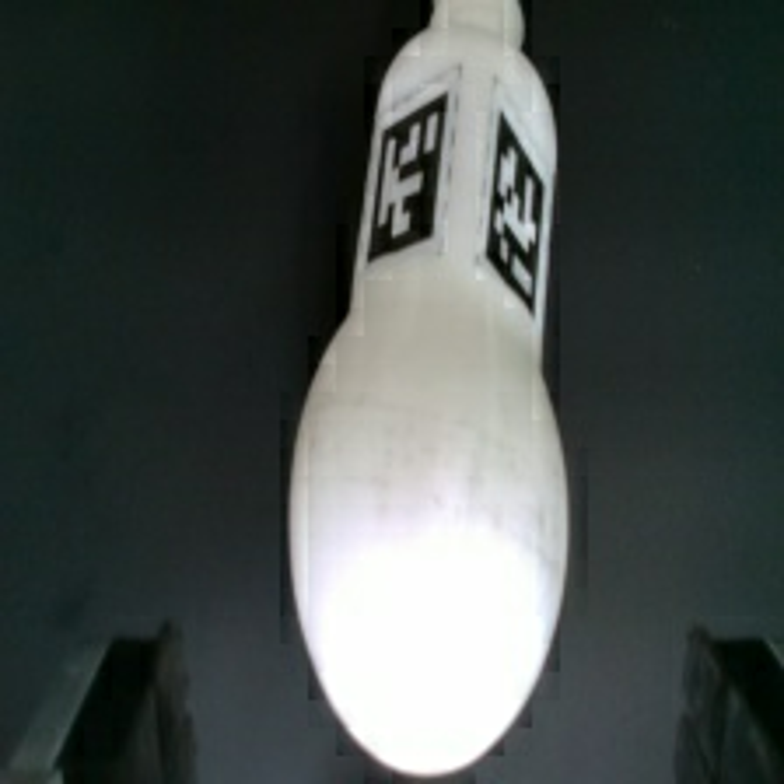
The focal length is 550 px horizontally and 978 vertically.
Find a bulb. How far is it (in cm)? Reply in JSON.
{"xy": [428, 523], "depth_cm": 9.3}
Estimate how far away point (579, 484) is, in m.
0.162
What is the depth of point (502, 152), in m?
0.120
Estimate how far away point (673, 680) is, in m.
0.163
